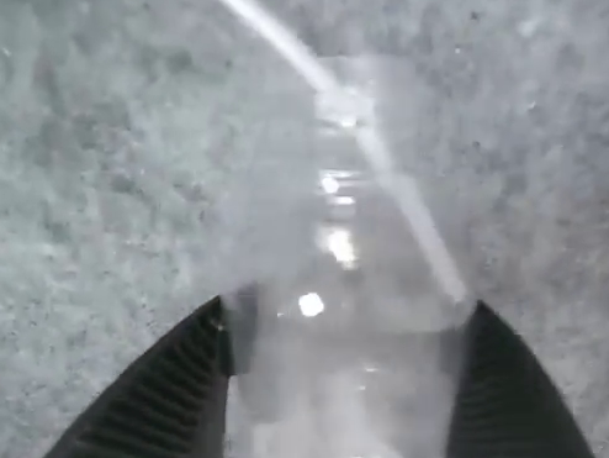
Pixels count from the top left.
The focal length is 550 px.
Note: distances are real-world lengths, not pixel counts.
The direct distance between the spot at (210, 212) and the spot at (424, 148) works out to 4.7 centimeters.
The distance from the camera to the spot at (43, 42) is 10.5 centimeters.
The image puts the spot at (174, 17) at a depth of 10.2 centimeters.
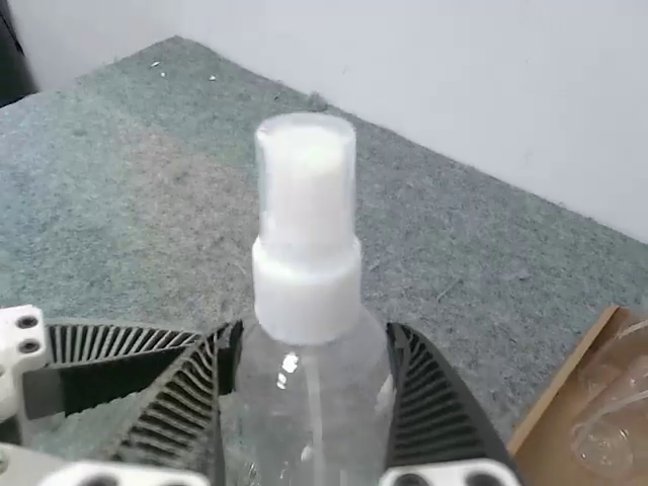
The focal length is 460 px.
The direct distance between the spot at (76, 425) and the bottle at (309, 389) works out to 25.1 centimeters.
The distance from the camera to the spot at (548, 76) is 39.2 centimeters.
The image puts the bottle at (309, 389) at a depth of 11.2 centimeters.
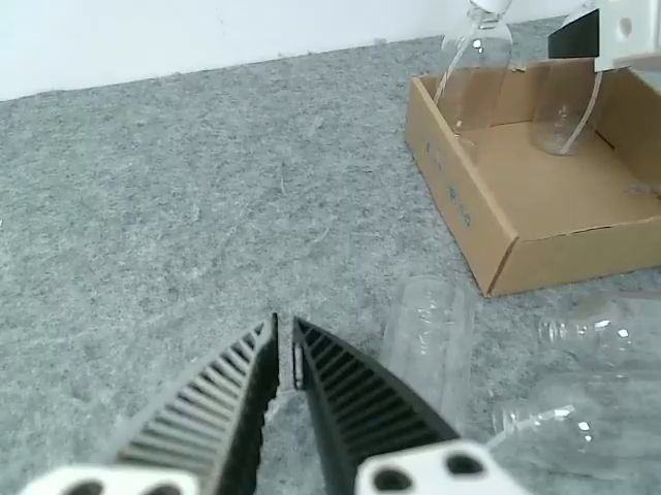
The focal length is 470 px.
The direct distance between the white wall at (208, 35) and the spot at (107, 170) works out to 20.6 centimeters.
The distance from the camera to the box at (516, 249) is 26.2 centimeters.
The image puts the white wall at (208, 35) at a depth of 50.5 centimeters.
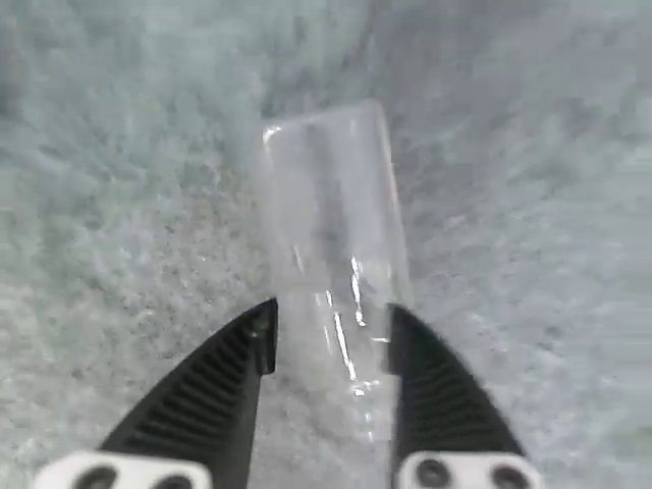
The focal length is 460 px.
The direct distance between the spot at (254, 361) and the spot at (356, 137) works out to 8.4 centimeters.
The distance from the camera to the spot at (211, 221) is 16.4 centimeters.
The image puts the spot at (431, 186) at a depth of 16.4 centimeters.
